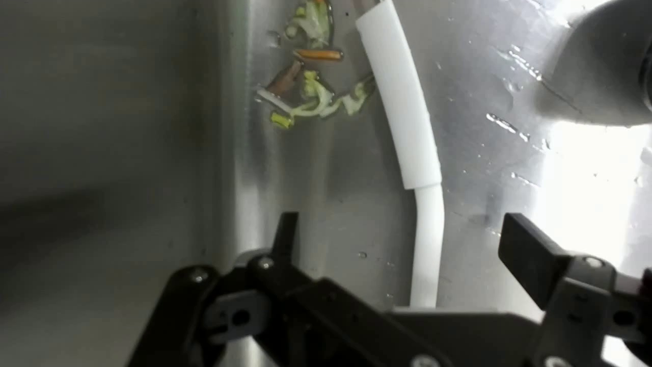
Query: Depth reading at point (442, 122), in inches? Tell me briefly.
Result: Somewhere near 6.7 inches.
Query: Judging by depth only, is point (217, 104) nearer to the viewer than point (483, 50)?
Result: No
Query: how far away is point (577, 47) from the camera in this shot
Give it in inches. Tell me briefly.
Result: It's 6.0 inches away.
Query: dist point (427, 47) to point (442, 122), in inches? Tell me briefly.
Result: The distance is about 1.3 inches.
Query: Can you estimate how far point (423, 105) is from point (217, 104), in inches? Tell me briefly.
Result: 3.9 inches
